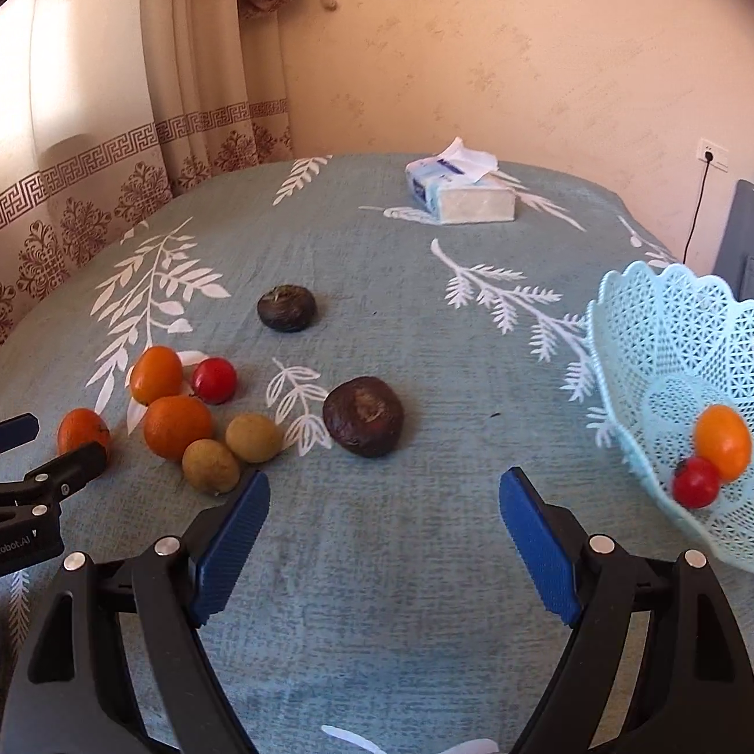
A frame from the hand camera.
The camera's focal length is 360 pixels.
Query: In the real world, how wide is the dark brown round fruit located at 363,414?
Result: The dark brown round fruit located at 363,414 is roughly 3.7 cm across.
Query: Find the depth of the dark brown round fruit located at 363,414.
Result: Measured from the camera, the dark brown round fruit located at 363,414 is 16.5 cm away.
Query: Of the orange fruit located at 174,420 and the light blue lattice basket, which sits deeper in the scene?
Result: Of the orange fruit located at 174,420 and the light blue lattice basket, the one farther from the camera is the light blue lattice basket.
